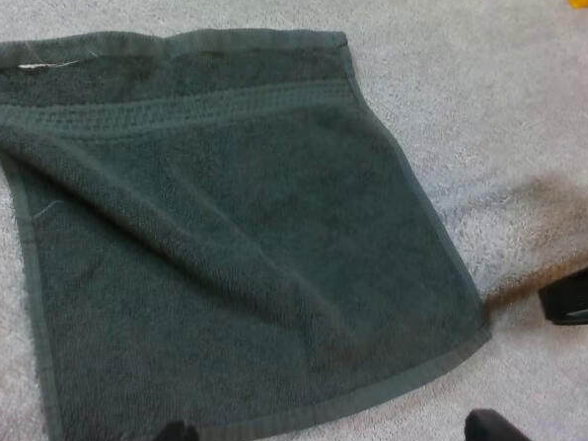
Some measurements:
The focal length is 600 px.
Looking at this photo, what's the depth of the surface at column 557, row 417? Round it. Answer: 0.40m
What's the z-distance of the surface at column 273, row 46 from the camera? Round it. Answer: 0.36m
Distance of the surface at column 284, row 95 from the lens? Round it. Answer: 0.35m
